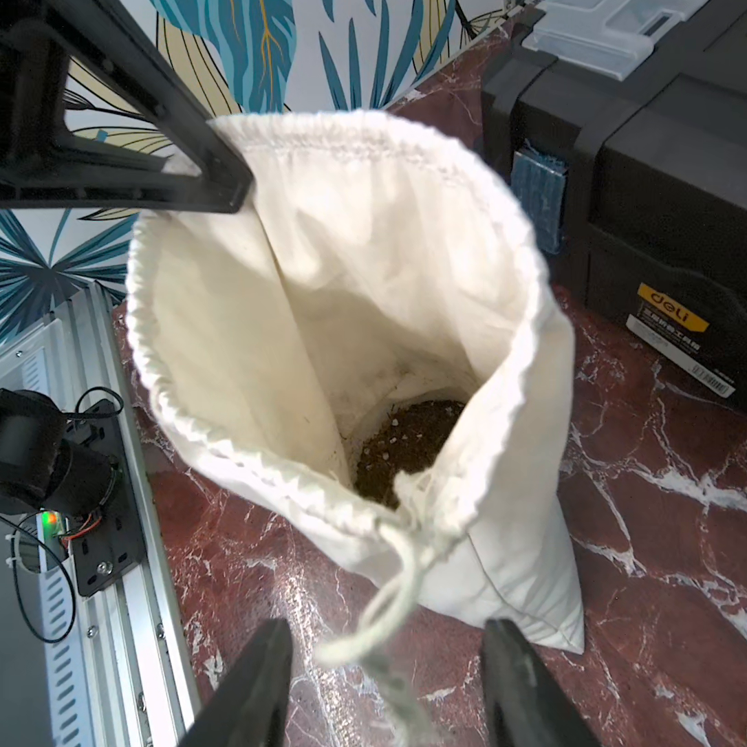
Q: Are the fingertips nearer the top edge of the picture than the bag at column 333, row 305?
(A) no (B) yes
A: (A) no
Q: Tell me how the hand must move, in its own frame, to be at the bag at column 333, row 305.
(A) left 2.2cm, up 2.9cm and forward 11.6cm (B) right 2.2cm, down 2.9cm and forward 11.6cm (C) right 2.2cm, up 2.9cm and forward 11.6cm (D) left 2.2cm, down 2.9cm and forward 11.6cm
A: (A) left 2.2cm, up 2.9cm and forward 11.6cm
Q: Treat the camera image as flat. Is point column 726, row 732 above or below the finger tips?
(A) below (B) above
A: (A) below
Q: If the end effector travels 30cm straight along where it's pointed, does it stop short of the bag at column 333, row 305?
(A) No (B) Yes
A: (A) No
